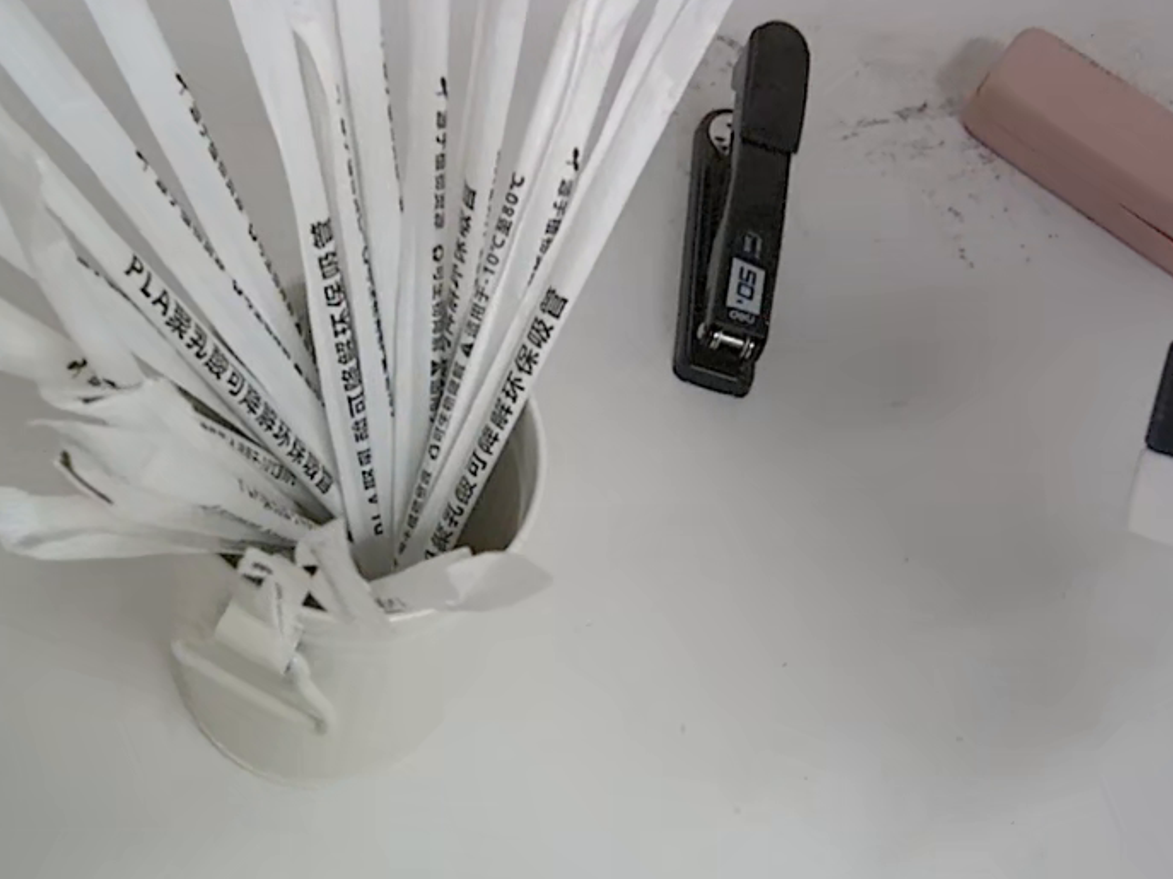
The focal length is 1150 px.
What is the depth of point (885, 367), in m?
0.493
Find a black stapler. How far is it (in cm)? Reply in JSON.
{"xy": [741, 156], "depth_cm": 46.2}
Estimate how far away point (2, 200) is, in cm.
21.6
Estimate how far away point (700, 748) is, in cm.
38.7
